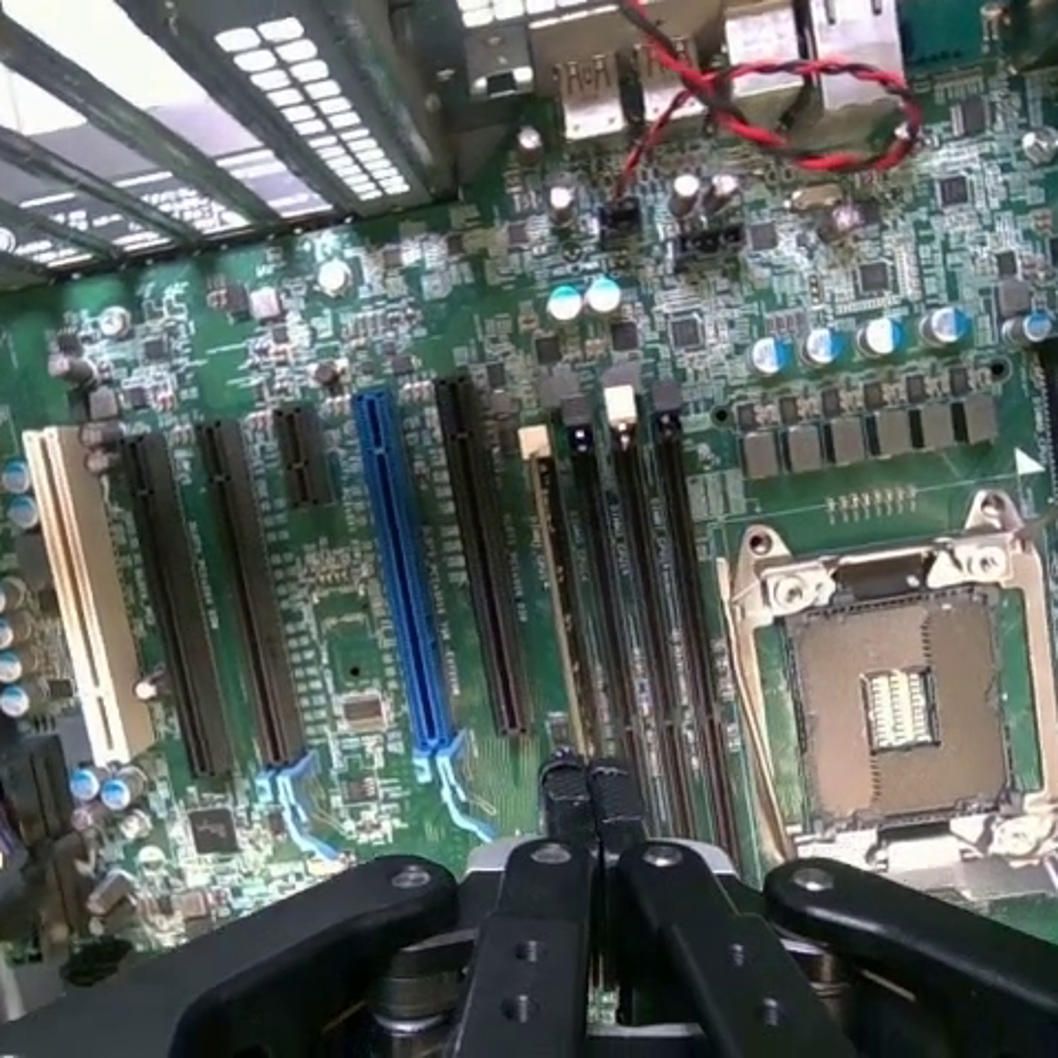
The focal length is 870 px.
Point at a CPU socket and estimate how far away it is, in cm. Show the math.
Location: (900, 704)
Endpoints: (745, 726), (1054, 686)
Apparent size = sqrt((1054 - 745)^2 + (726 - 686)^2) = 312 px
True size ≈ 7.6 cm
Depth = focal length * true size / apparent size = 870 * 7.6 / 312 = 21.2 cm
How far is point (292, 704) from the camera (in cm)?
22.5
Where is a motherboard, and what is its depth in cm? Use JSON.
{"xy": [362, 400], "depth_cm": 21.0}
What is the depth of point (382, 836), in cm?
23.0
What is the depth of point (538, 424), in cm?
21.5
